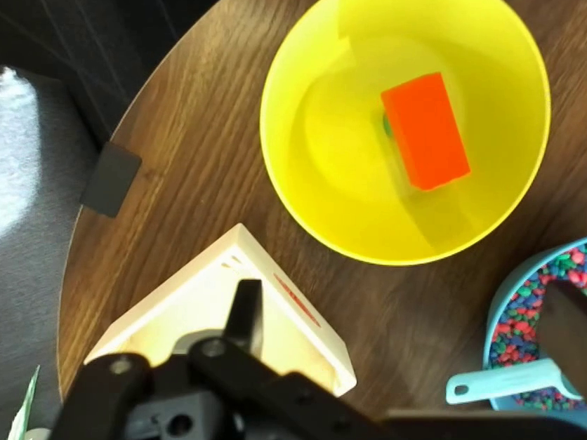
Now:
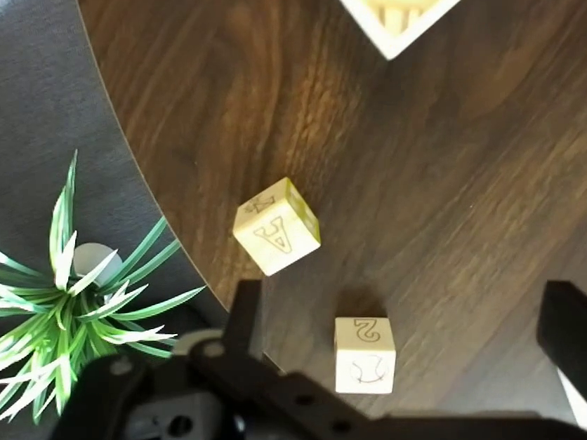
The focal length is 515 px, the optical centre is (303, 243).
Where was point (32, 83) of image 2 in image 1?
[6, 300]
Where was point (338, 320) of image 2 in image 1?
out of view
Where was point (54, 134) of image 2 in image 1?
[19, 339]
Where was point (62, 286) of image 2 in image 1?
out of view
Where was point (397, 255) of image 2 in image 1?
out of view
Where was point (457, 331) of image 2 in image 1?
out of view
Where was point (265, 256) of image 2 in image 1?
out of view
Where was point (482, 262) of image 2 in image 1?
out of view
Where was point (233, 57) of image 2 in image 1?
out of view
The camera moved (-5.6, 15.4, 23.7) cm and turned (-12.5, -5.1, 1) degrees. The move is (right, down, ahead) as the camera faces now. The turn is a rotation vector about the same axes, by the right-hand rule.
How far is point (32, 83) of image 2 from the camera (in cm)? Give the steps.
Same point in image 1: (6, 300)
Lens distortion: small
Corrected for the turn = (6, 300) rotated by (12.5, 5.1, -1) degrees = (65, 192)
Parallax in y = 192 - 83 = 109 px
Pixels from centre = 192 - 243 = -51 px
Depth = (focal length · move down - pixels from centre · move ahead) / parallax = (515 · 15.4 - (-51) · 23.7) / 109 = (7931 - (-1208.7)) / 109 = 9139.7 / 109 = 83.9 cm
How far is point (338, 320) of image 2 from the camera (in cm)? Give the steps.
Same point in image 1: out of view, so can't triangulate
Estimated depth ≈ 29.0 cm
